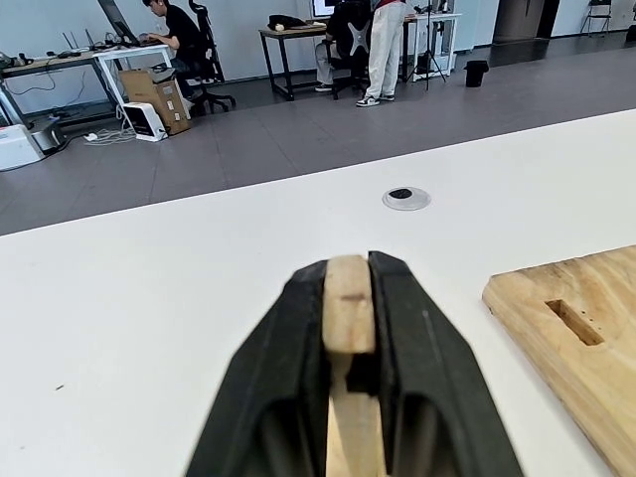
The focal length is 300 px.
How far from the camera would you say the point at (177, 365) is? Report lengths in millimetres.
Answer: 209 mm
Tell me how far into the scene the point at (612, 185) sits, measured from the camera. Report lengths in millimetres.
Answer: 350 mm
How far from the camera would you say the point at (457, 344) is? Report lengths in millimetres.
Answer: 60 mm
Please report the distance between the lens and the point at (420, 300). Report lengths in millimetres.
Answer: 66 mm
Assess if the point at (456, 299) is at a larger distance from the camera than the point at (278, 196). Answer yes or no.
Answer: no
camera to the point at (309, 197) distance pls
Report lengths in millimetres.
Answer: 370 mm
